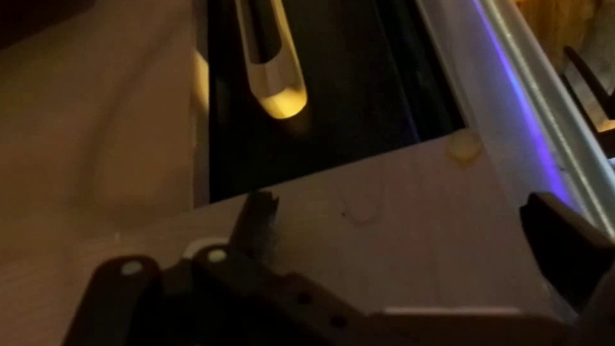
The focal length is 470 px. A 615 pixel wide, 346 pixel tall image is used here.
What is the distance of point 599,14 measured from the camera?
214.2cm

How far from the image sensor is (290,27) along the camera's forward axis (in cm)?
28.3

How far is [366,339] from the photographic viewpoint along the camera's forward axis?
7.8 centimetres

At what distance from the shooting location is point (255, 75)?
0.24 m

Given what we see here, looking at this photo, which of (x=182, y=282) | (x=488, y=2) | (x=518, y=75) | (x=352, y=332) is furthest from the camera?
(x=488, y=2)

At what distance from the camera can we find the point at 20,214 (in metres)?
0.26

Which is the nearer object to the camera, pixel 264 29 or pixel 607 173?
pixel 607 173

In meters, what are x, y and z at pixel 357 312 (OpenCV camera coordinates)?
(0.009, 0.026, 0.087)

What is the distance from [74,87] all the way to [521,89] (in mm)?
268

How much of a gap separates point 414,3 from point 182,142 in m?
0.15

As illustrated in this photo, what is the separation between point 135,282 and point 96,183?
16.9 cm

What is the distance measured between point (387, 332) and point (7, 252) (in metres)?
0.24

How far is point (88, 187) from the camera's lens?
253mm

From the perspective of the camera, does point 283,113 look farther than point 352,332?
Yes

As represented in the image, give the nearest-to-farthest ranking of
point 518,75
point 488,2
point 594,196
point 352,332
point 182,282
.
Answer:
1. point 352,332
2. point 182,282
3. point 594,196
4. point 518,75
5. point 488,2

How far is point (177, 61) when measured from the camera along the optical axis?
278 millimetres

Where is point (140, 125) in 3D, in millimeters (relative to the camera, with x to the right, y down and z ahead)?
(-93, -27, 262)

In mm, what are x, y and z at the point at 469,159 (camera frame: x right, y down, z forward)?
(53, -4, 152)

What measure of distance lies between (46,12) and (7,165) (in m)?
0.14

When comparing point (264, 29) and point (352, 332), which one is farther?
point (264, 29)

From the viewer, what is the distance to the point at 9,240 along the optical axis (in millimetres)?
254

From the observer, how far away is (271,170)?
238 millimetres

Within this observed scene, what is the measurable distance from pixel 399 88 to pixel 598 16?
2408 mm
